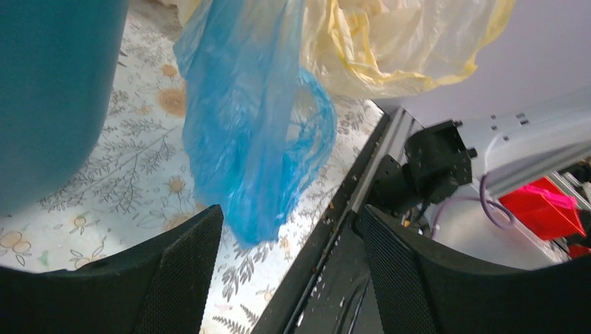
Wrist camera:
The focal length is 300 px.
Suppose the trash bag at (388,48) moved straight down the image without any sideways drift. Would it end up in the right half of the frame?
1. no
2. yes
2
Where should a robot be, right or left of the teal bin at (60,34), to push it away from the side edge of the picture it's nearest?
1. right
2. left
2
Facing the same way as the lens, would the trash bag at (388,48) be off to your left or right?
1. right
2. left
1
